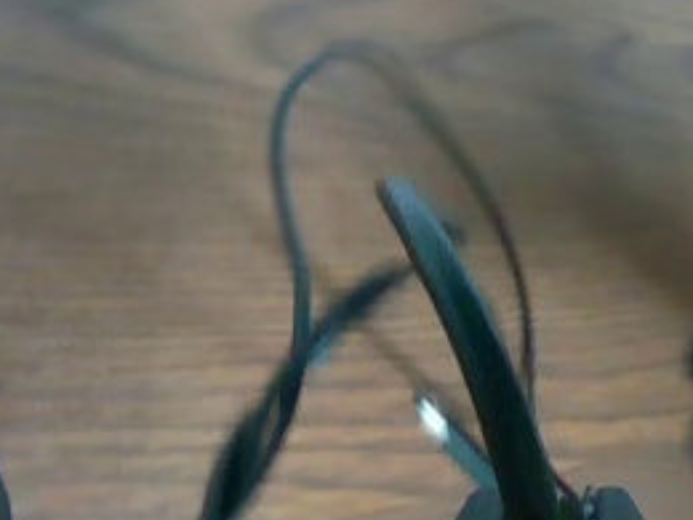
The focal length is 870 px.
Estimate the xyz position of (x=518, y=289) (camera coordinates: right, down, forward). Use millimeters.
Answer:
(98, 17, 485)

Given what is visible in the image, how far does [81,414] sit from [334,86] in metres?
0.208

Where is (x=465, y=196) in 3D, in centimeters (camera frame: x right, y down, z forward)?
(6.8, -3.6, 49.1)

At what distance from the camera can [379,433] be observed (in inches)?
16.80

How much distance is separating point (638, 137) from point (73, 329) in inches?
14.50

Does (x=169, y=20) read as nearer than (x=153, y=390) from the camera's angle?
No

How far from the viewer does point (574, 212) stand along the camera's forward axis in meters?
0.519

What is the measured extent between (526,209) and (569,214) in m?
0.032

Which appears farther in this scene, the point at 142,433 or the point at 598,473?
the point at 598,473

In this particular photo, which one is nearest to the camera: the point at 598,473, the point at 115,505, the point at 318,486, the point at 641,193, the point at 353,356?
the point at 115,505

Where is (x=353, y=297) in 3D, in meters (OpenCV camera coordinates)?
(0.006, 0.018, 0.445)

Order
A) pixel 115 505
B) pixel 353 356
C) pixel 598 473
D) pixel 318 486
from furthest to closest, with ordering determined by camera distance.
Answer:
pixel 598 473, pixel 353 356, pixel 318 486, pixel 115 505

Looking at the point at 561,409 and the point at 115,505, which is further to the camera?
the point at 561,409

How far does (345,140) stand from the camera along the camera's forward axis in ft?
1.550

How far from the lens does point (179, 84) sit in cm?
44.7

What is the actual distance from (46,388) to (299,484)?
0.364 feet

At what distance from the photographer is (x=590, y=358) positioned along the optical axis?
0.489 metres

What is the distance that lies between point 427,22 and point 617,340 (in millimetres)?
223

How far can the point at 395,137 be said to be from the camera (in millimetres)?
486

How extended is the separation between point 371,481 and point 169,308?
0.121 m

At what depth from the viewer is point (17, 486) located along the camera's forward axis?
368 mm

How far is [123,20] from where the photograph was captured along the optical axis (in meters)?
0.447

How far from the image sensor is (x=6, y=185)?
40.2cm
